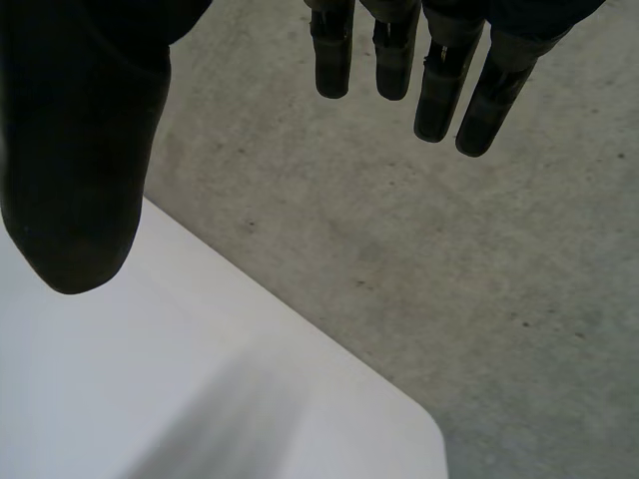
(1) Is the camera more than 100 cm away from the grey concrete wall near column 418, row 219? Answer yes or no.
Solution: no
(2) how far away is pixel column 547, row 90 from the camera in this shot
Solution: about 52 cm
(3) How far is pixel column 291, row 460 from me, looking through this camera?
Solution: about 39 cm
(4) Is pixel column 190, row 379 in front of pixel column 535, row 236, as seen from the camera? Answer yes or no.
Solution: yes
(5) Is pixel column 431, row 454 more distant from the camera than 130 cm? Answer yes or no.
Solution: no
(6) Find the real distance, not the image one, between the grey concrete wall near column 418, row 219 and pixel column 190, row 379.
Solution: about 38 cm
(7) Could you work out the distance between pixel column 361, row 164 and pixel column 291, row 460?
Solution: about 40 cm
